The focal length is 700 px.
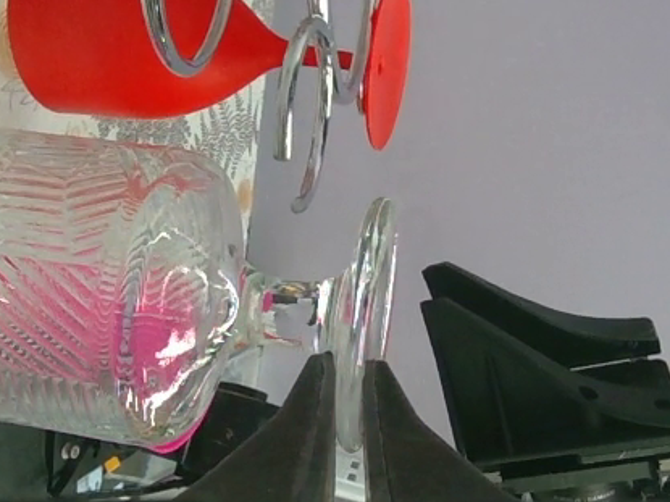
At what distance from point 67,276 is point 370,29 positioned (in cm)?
18.8

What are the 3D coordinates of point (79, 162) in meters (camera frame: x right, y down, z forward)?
(-0.052, -0.018, 0.146)

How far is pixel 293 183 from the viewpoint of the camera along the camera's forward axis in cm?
86.7

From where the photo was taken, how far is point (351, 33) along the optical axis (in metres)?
0.821

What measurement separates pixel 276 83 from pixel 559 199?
348 mm

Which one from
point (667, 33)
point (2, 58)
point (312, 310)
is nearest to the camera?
point (312, 310)

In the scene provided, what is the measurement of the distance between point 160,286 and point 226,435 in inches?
17.03

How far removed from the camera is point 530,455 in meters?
0.312

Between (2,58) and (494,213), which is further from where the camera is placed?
(494,213)

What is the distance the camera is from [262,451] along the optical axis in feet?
0.303

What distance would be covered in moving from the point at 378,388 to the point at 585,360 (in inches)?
9.71

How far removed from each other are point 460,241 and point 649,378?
50.0 centimetres

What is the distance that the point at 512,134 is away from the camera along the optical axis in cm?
78.2

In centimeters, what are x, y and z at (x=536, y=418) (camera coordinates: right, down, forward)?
(9.2, 7.6, 30.8)

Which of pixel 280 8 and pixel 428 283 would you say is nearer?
pixel 428 283

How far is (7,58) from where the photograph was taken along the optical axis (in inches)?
16.51

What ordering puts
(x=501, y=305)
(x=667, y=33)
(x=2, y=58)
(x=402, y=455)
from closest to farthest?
1. (x=402, y=455)
2. (x=501, y=305)
3. (x=2, y=58)
4. (x=667, y=33)

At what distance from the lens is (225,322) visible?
0.136 metres

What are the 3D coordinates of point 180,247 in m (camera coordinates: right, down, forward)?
(-0.029, 0.000, 0.135)

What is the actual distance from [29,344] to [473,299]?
0.240 metres

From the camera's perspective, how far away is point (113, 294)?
127mm

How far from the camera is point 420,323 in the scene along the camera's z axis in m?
0.845

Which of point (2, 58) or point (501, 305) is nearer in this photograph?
point (501, 305)
